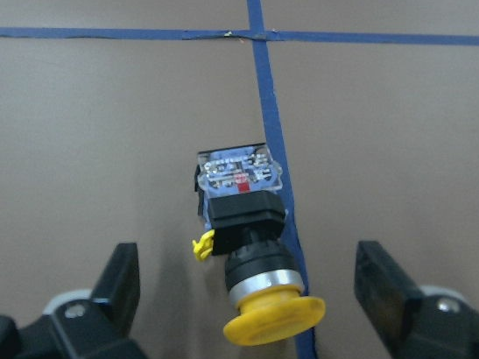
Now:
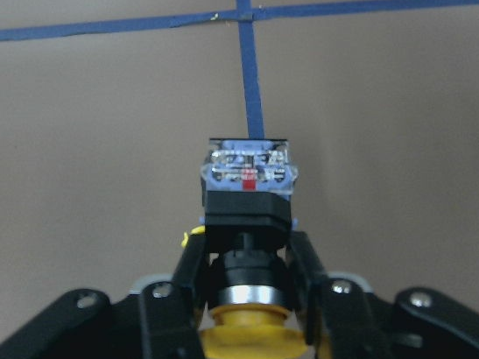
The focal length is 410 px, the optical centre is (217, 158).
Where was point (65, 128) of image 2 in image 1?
[56, 121]
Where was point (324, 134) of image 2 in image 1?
[348, 145]
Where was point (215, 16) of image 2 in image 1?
[229, 33]
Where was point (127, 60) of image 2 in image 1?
[134, 64]
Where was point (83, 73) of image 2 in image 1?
[84, 72]
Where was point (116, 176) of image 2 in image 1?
[111, 174]
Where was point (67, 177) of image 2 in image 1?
[52, 171]
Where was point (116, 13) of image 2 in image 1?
[126, 23]
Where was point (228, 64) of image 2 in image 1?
[242, 75]
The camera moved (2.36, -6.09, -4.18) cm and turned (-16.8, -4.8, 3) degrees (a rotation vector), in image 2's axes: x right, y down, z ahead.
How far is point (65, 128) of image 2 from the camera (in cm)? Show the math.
In image 1: (56, 121)
Lens distortion: small
Corrected for the turn = (56, 121) rotated by (16.8, 4.8, -3) degrees = (80, 4)
Disparity in y = 4 - 128 = -124 px
Pixels from centre = 4 - 158 = -154 px
Depth = (focal length * move down - pixels from centre * move ahead) / disparity = (410 * (-6.09) - (-154) * (-4.18)) / (-124) = (-2496.9 - 643.72) / (-124) = -3140.62 / (-124) = 25.3 cm
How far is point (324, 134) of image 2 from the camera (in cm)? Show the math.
In image 1: (348, 145)
Lens distortion: small
Corrected for the turn = (348, 145) rotated by (16.8, 4.8, -3) degrees = (392, 9)
Disparity in y = 9 - 134 = -125 px
Pixels from centre = 9 - 158 = -149 px
Depth = (focal length * move down - pixels from centre * move ahead) / disparity = (410 * (-6.09) - (-149) * (-4.18)) / (-125) = (-2496.9 - 622.82) / (-125) = -3119.72 / (-125) = 25.0 cm
